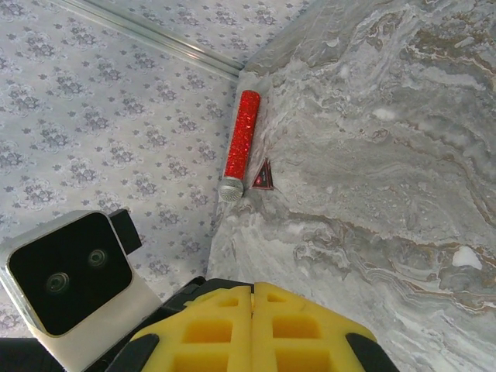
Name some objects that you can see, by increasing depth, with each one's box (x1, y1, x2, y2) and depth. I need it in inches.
1. red triangular object: [252, 158, 274, 190], 21.5 in
2. red glitter microphone: [219, 91, 260, 202], 22.9 in

